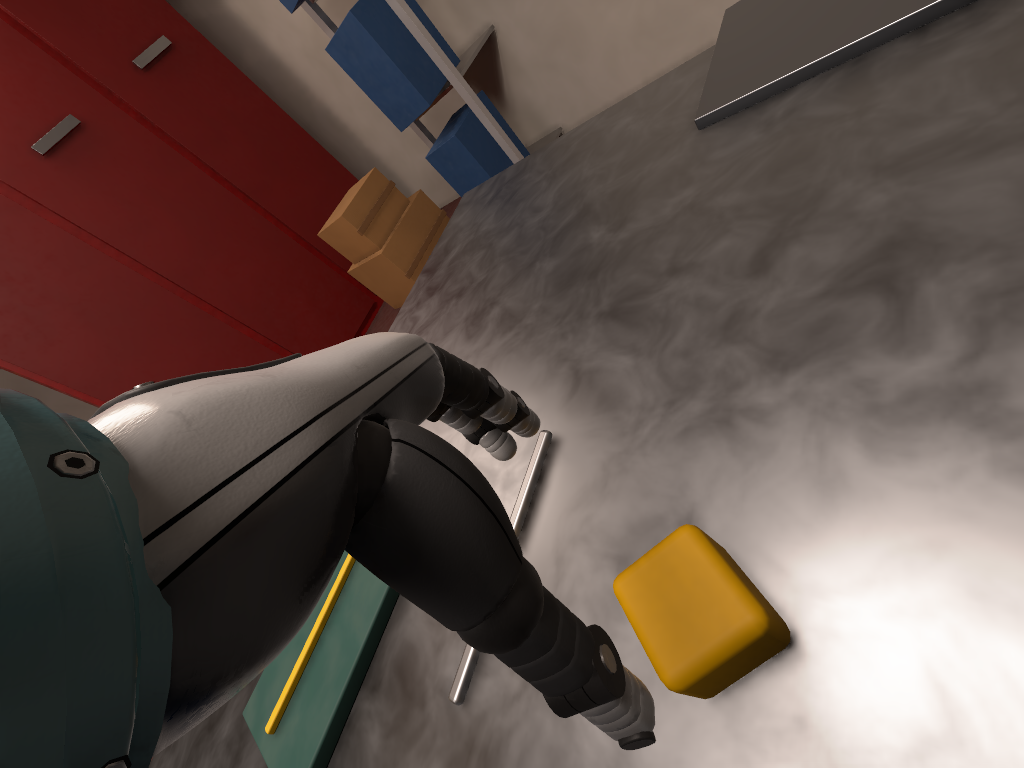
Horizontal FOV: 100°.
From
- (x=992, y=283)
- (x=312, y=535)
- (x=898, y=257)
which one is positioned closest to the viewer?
(x=312, y=535)

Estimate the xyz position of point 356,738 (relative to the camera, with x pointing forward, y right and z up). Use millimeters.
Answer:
(362, -131, -298)

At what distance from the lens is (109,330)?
8.002 feet

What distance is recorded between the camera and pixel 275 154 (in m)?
3.090

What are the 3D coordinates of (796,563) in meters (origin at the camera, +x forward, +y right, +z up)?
(0.230, 0.152, -0.096)

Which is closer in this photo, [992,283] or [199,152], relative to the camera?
[992,283]

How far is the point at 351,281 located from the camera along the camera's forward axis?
3483 mm

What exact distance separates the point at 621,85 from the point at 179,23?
2.815 metres

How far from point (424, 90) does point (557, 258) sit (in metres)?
2.243

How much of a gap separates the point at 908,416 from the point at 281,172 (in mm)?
3771

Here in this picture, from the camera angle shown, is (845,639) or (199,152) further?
(199,152)

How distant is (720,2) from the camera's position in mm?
2091

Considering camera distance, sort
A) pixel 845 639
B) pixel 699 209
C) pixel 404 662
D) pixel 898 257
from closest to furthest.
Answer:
pixel 845 639
pixel 898 257
pixel 404 662
pixel 699 209

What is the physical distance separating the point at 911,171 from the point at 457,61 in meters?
2.753

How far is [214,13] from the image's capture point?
10.100 feet

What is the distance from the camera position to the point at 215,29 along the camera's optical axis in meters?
3.190

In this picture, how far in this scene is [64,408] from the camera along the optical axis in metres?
3.477

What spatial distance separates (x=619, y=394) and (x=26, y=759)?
0.362m

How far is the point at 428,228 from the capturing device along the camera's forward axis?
9.866 feet

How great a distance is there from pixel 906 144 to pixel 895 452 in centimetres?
24.6

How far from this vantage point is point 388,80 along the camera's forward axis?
2.227m

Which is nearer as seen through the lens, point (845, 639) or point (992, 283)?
point (845, 639)

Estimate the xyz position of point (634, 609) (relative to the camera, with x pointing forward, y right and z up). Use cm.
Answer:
(22.2, 6.3, -11.6)
